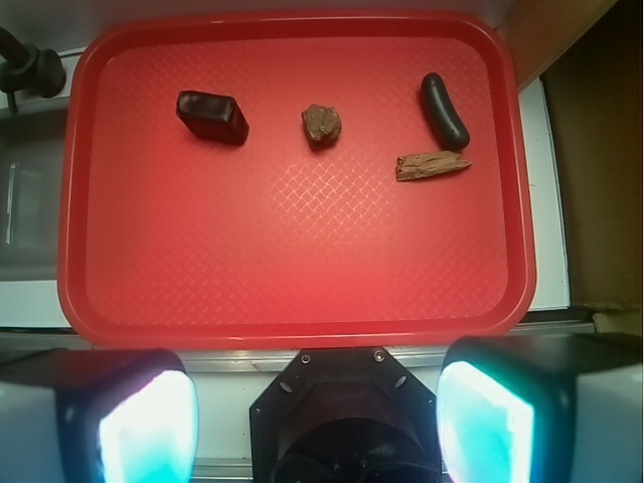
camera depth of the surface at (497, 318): 274 millimeters
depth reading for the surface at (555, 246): 298 millimeters
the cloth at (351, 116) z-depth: cloth not visible
